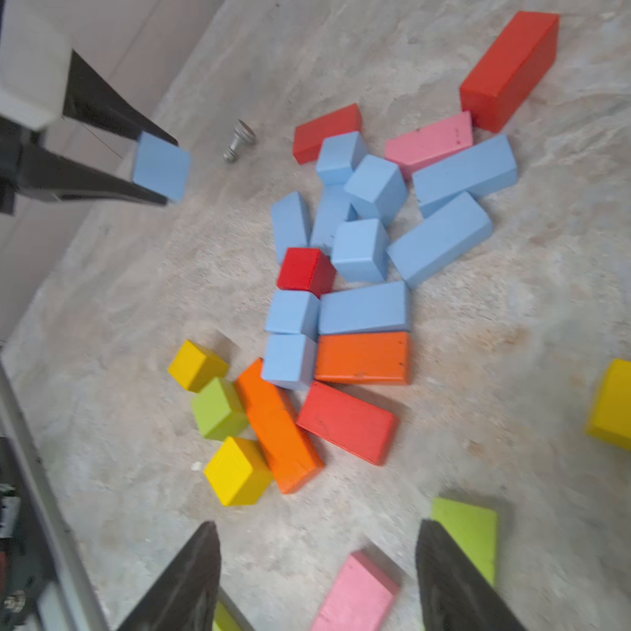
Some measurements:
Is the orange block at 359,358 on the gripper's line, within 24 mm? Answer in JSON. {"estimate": false}
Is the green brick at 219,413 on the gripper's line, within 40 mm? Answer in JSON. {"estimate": false}
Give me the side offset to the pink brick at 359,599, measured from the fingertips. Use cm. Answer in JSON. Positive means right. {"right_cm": 2.1}
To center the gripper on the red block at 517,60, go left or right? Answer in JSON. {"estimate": "right"}
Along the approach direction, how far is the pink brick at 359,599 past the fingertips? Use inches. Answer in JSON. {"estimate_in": 1.8}
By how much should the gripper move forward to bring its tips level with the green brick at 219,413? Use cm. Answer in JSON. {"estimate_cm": 13.9}
